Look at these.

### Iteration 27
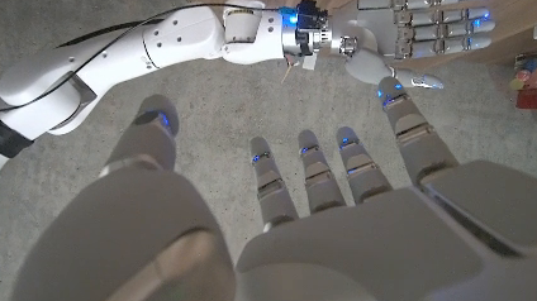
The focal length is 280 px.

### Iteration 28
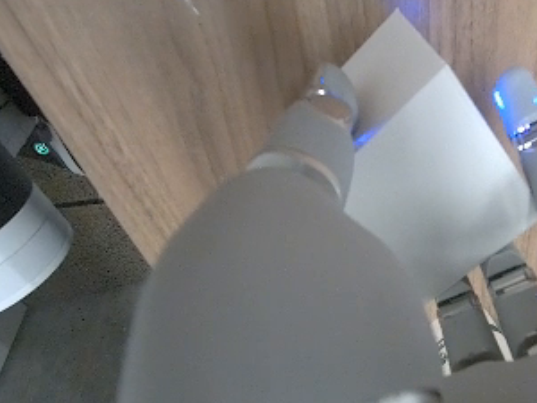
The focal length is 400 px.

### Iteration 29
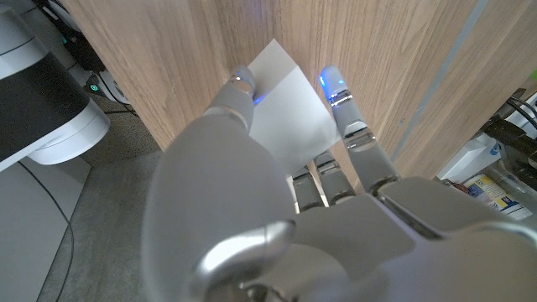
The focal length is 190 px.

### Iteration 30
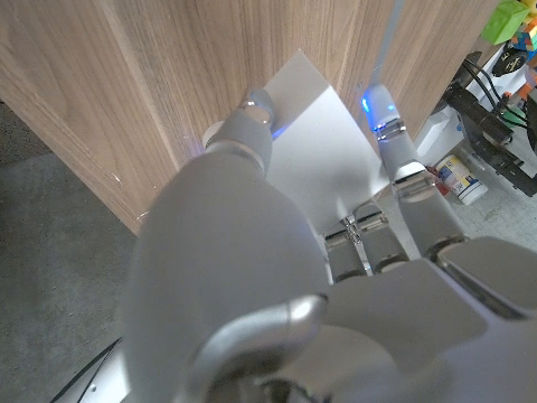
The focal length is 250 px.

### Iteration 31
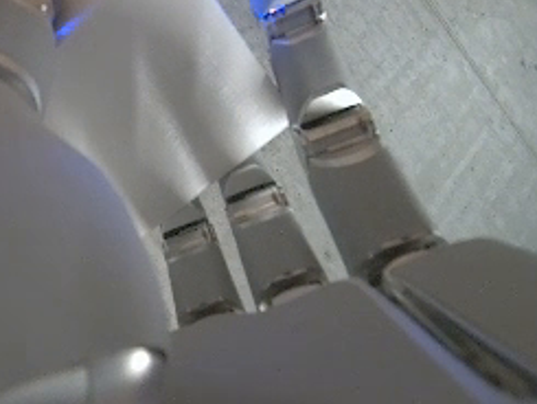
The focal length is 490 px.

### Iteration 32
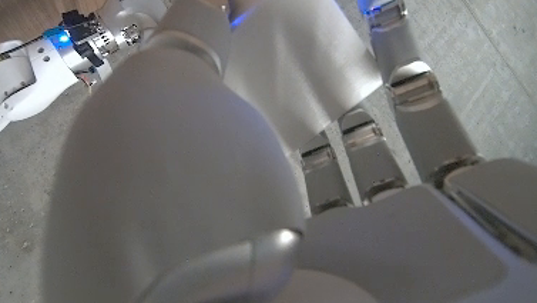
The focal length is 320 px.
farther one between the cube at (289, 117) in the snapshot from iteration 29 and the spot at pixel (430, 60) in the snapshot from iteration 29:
The spot at pixel (430, 60) in the snapshot from iteration 29.
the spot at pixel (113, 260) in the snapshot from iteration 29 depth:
87.6 cm.
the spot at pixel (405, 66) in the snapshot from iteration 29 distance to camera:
28.4 cm.
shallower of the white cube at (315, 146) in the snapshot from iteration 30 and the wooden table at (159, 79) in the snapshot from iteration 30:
The white cube.
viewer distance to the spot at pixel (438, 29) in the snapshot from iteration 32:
138.8 cm.
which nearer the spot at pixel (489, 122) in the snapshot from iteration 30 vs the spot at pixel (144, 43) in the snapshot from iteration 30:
The spot at pixel (144, 43) in the snapshot from iteration 30.
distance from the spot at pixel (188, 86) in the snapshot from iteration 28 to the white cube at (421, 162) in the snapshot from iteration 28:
10.7 cm.
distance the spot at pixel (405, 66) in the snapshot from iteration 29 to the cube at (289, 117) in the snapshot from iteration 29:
27.0 cm.
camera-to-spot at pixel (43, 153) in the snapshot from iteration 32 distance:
77.1 cm.
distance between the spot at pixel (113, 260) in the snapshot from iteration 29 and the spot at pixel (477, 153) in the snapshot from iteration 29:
148.8 cm.
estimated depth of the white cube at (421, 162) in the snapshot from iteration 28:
12.2 cm.
